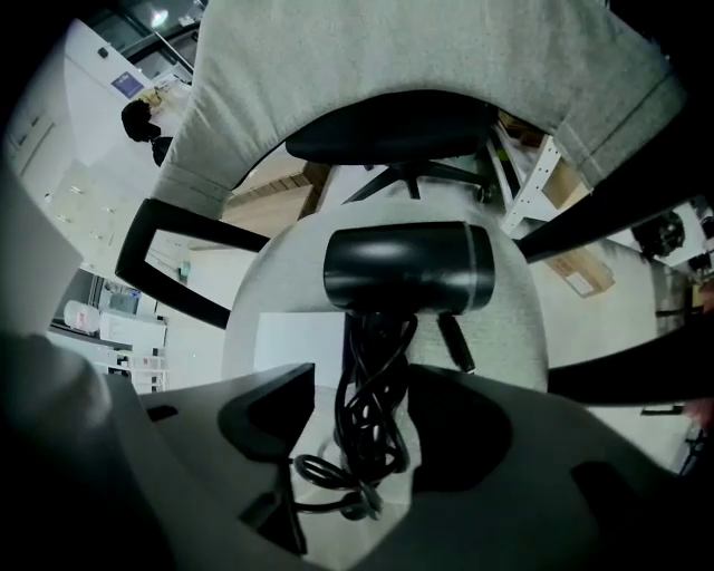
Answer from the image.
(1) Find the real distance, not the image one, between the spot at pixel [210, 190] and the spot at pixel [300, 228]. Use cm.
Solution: The distance is about 16 cm.
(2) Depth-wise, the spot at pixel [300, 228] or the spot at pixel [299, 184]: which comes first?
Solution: Pretty sure it's the spot at pixel [300, 228].
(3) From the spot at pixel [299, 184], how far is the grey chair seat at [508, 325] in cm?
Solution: It's about 103 cm.
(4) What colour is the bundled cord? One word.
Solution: Black
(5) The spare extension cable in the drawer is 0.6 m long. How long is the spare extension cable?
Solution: The spare extension cable is 0.6 m long.
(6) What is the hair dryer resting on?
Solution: A chair seat
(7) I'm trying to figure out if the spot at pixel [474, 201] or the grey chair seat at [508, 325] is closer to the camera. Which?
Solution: The grey chair seat at [508, 325], it seems.
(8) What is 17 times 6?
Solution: 17 times 6 is 102.
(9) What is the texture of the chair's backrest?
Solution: It has a woven fabric texture with visible seams.
